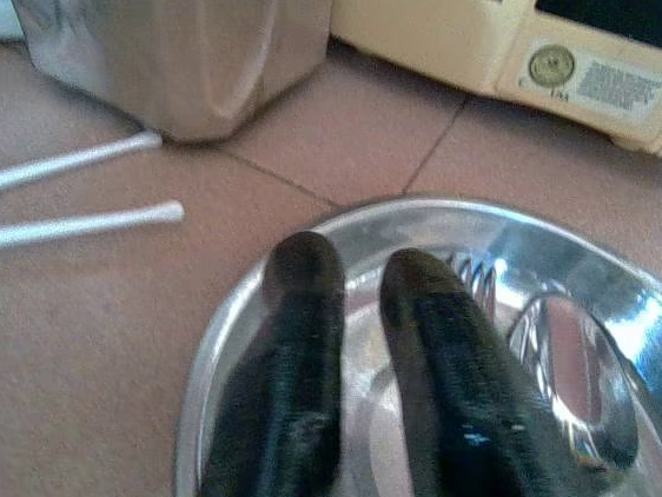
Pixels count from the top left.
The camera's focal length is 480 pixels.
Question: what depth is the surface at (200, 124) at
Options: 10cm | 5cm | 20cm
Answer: 20cm

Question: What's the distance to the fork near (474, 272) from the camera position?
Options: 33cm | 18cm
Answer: 18cm

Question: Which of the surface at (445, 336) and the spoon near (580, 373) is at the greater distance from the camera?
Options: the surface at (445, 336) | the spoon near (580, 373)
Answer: the spoon near (580, 373)

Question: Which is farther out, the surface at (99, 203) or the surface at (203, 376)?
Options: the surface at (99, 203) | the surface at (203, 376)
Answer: the surface at (99, 203)

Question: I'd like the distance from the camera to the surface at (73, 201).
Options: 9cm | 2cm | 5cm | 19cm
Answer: 19cm

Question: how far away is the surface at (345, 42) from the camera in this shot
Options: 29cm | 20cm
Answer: 29cm

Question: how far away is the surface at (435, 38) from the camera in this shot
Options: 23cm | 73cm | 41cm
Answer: 23cm

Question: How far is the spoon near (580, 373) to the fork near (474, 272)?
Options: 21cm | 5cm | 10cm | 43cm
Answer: 5cm

